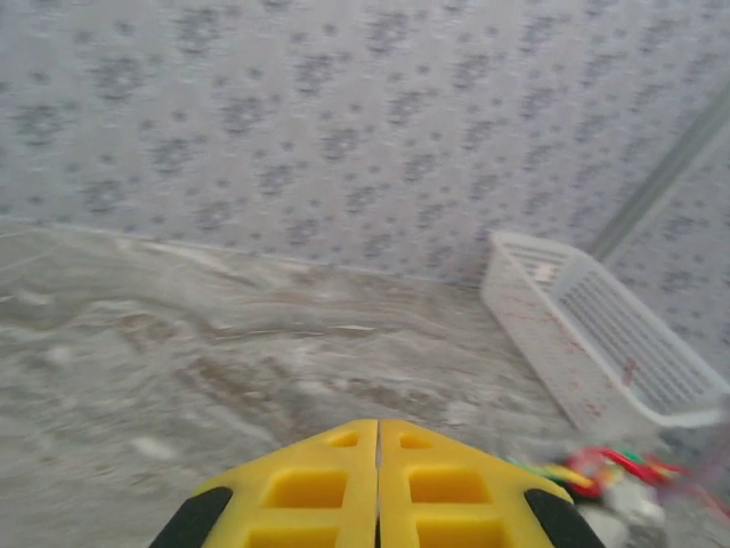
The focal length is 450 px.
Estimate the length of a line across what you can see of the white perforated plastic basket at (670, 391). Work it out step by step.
Real span ≈ 30.6 cm
Opposite edges: (493, 256), (674, 426)
Span in pixels = sqrt((674 - 493)^2 + (426 - 256)^2) = 248 px
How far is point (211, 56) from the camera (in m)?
0.42
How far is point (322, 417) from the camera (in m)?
0.42
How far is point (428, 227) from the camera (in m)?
0.66
